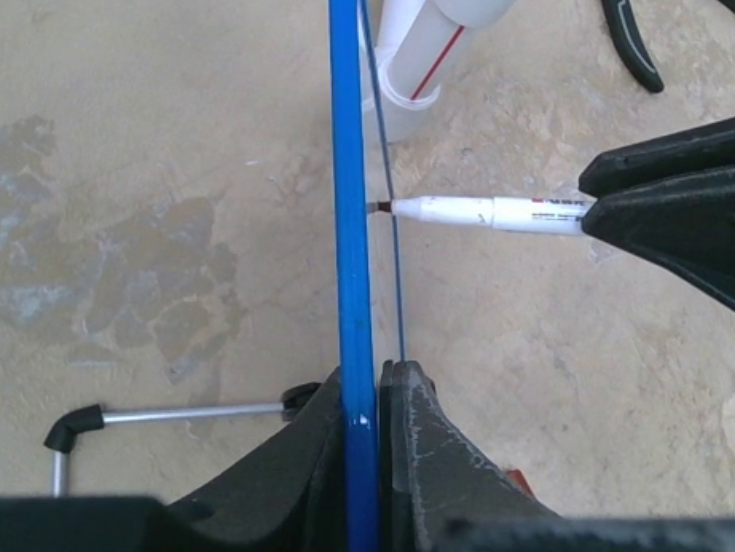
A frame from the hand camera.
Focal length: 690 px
The range from the camera to point (x=11, y=0) is 0.35 metres.
Measured from the camera, point (x=298, y=18) sits behind point (x=136, y=391) by 0.07 metres.
Seen from the camera, point (x=530, y=391) lies at a depth of 0.36 metres.
Relative to the camera, point (x=279, y=311) sits at a depth of 0.34 metres.
